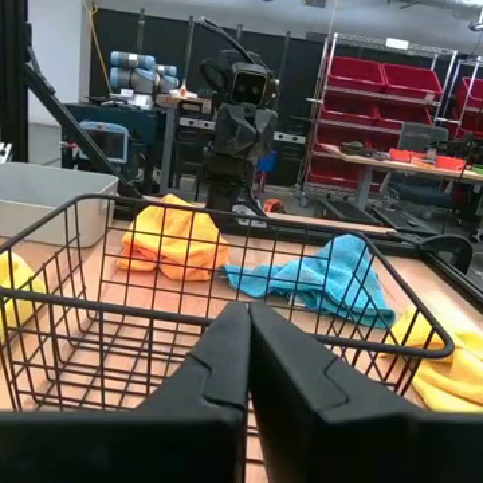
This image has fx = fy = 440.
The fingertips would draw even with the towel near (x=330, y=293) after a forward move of 35.9 cm.
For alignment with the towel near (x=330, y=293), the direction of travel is right.
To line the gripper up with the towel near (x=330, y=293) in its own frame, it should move 12.9 cm right and 17.7 cm down.
